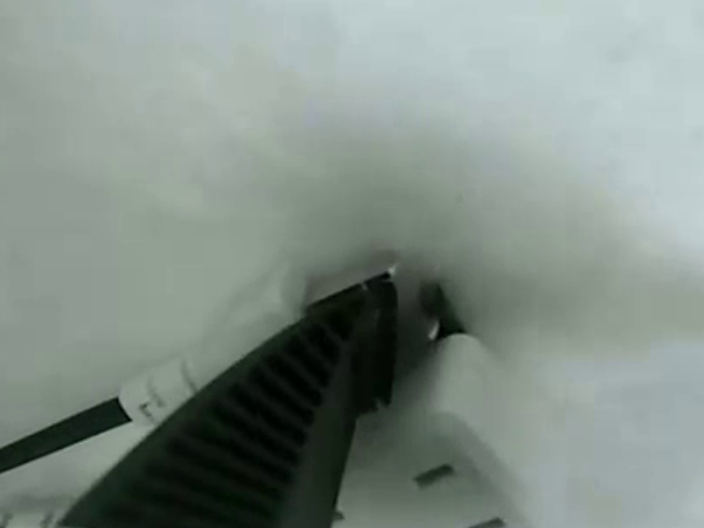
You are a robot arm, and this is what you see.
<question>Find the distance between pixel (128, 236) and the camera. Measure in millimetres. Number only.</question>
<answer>149</answer>
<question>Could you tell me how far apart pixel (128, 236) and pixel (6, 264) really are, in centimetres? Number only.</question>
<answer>2.4</answer>
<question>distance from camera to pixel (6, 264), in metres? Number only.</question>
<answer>0.154</answer>
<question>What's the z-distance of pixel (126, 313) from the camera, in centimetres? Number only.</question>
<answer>16.1</answer>
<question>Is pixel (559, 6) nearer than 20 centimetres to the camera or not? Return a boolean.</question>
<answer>True</answer>
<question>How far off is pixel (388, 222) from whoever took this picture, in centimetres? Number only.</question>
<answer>14.4</answer>
